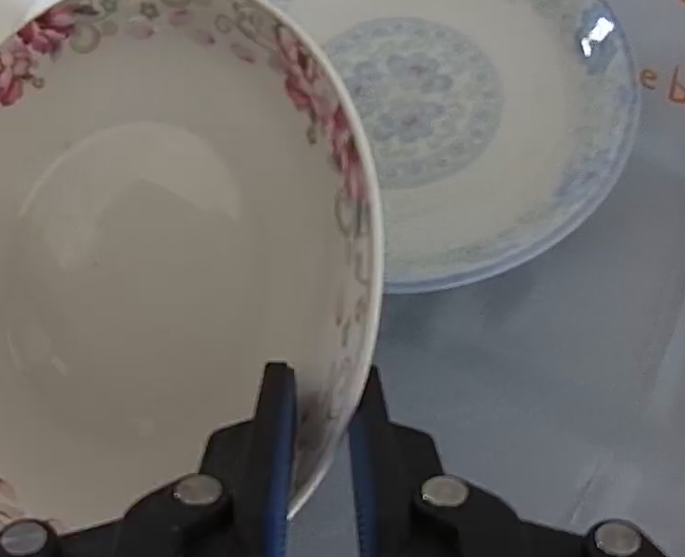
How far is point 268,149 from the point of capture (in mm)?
145

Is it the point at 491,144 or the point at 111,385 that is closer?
the point at 111,385

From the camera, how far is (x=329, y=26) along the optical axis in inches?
9.09

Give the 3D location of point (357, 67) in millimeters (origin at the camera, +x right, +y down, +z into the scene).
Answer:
(7, -87, 222)

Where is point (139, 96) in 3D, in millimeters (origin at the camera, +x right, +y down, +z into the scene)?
(-63, -56, 162)

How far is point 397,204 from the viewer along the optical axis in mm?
199

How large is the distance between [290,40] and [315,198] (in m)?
0.04

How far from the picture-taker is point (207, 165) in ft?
0.51

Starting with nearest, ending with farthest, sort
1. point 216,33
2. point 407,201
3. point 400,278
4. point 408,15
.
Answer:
point 216,33, point 400,278, point 407,201, point 408,15

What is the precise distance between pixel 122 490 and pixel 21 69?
0.14 metres

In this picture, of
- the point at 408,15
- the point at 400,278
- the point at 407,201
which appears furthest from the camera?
the point at 408,15

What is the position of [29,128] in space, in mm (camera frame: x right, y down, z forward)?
(-108, -51, 168)

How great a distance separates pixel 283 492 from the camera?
0.09 m

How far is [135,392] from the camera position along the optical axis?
0.497 ft

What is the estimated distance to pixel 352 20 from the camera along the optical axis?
23.0 cm

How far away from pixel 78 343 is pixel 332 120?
0.10m

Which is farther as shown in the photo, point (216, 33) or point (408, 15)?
point (408, 15)

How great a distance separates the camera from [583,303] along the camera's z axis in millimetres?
180

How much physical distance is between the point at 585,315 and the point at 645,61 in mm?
118

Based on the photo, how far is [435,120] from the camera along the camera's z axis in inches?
8.19

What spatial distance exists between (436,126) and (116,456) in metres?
0.16

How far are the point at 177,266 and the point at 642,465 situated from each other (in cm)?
15.8

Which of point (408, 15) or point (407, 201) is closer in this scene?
point (407, 201)
